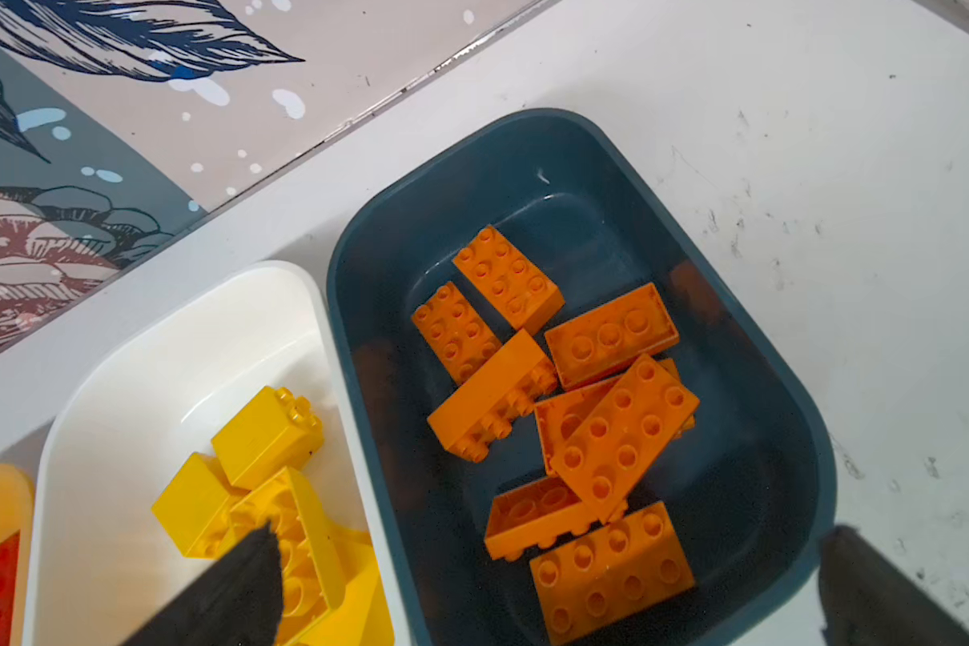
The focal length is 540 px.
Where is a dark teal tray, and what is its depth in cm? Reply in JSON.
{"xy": [539, 178], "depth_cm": 33.1}
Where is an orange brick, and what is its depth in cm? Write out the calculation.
Pixel: (619, 571)
Opposite edges: (540, 605), (679, 543)
Apparent size = √((679 − 540)² + (605 − 543)²) = 152 px
Actual size ≈ 6.3 cm
Depth = focal length × actual size / apparent size = 540 × 6.3 / 152 = 22.4 cm
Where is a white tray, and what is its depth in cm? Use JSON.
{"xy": [251, 338], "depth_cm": 32.6}
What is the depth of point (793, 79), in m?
0.347
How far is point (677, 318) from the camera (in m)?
0.281
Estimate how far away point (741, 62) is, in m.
0.365
